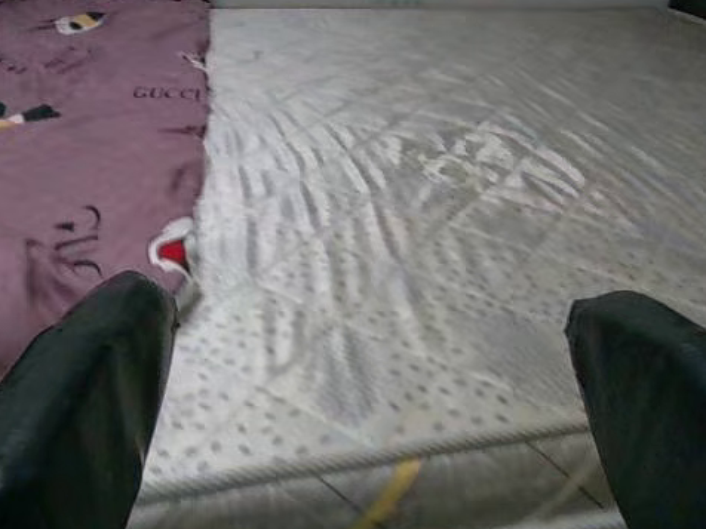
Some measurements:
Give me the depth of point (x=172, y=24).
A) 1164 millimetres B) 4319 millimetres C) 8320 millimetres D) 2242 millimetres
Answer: A)
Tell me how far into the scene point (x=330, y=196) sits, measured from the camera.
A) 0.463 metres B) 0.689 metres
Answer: B)
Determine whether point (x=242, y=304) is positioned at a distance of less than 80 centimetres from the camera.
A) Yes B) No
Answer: A)
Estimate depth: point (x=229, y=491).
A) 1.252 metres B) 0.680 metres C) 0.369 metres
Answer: C)
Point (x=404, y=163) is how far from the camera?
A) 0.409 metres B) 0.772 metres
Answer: B)
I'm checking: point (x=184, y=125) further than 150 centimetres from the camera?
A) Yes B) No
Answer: B)
